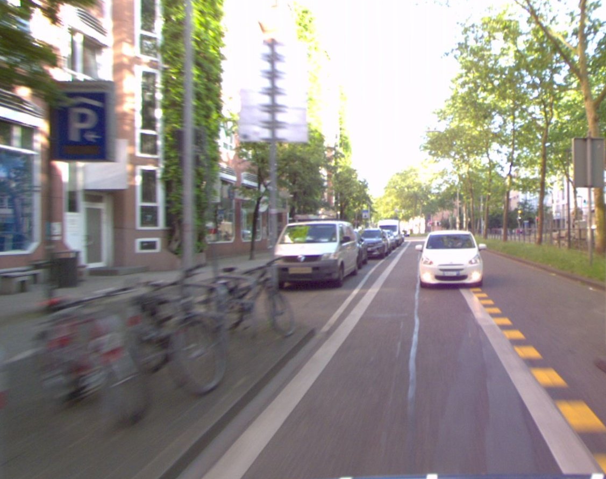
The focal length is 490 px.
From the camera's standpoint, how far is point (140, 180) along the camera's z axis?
772 inches

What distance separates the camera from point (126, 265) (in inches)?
767

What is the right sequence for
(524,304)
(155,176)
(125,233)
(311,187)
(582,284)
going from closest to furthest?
1. (524,304)
2. (582,284)
3. (125,233)
4. (155,176)
5. (311,187)

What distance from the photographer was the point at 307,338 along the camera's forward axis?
296 inches

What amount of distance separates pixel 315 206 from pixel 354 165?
96.7ft

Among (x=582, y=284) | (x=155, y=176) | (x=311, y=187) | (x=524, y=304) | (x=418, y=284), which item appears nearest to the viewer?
(x=524, y=304)

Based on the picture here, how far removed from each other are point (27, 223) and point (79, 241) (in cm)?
187

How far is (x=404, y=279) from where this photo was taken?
15.5 m

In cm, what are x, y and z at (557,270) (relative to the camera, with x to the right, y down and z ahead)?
(838, 104, 1446)

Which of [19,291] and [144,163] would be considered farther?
[144,163]

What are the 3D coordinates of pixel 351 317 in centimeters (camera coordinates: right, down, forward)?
(106, 151, 957)

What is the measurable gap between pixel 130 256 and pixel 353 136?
4392 centimetres

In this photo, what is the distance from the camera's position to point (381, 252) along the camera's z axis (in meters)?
25.1

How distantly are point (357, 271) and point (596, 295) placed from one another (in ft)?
27.9

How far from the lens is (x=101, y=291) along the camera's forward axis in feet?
49.5

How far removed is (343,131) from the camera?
191 feet

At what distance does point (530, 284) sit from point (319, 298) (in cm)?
649

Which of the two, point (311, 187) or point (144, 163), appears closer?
point (144, 163)

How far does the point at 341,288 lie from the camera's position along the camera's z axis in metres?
13.6

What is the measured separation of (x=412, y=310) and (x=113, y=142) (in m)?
6.59

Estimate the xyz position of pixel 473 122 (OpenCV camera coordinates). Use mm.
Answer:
(13113, -8814, 34725)

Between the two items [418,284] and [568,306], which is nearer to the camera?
[568,306]

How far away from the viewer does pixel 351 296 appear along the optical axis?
1260 cm
